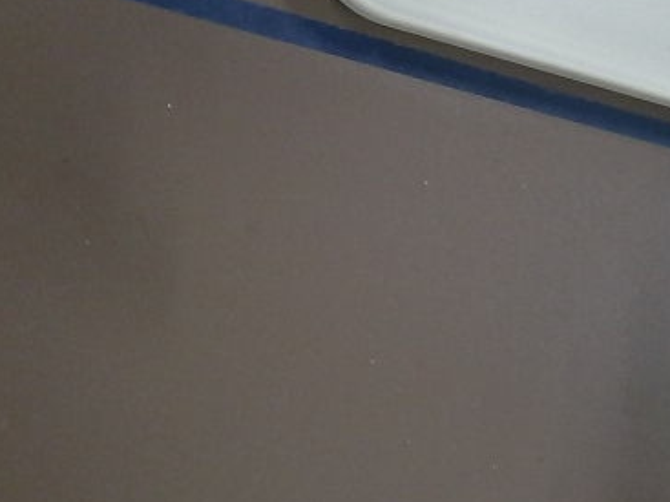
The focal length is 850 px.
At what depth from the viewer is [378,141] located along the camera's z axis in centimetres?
28.6

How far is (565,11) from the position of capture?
309mm

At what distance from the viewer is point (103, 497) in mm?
255

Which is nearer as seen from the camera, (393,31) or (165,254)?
(165,254)

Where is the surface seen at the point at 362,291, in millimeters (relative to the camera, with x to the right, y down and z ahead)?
(9, 13, 283)

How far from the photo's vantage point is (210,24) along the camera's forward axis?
0.885ft

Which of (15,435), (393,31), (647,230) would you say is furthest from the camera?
(647,230)

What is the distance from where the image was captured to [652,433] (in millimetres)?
318

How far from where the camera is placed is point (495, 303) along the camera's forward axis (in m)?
0.298

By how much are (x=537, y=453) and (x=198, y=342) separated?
0.423 ft

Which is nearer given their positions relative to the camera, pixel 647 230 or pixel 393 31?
pixel 393 31

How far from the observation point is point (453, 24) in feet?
0.965

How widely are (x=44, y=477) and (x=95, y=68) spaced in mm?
122

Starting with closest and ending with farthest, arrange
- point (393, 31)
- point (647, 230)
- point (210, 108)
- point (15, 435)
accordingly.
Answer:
point (15, 435), point (210, 108), point (393, 31), point (647, 230)

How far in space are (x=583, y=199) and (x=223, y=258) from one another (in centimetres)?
13.5

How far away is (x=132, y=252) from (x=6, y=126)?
5.0cm

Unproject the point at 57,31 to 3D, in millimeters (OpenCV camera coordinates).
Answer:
(-82, -65, 255)

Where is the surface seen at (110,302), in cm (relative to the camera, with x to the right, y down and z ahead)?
(-6.7, 1.5, 25.7)

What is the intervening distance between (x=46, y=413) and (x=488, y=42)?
0.607ft

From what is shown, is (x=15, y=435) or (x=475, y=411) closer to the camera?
(x=15, y=435)

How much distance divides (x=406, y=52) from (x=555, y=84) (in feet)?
0.196

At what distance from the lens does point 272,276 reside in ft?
0.896

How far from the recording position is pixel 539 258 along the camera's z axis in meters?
0.304
